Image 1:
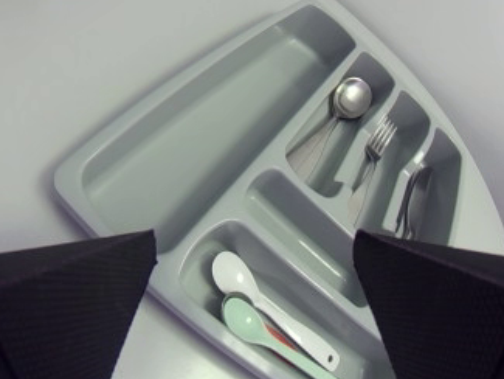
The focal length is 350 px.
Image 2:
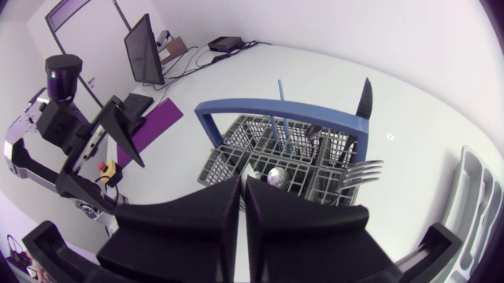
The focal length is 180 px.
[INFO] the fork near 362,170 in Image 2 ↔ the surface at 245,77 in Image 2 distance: 61.5 centimetres
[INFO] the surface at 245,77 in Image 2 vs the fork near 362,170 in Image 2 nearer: The fork near 362,170 in Image 2
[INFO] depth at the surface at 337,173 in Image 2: 19.4 centimetres
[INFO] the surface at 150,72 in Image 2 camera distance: 84.7 centimetres
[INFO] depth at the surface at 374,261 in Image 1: 9.1 centimetres
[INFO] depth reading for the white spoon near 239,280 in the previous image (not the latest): 23.5 centimetres
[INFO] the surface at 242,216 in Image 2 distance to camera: 31.5 centimetres
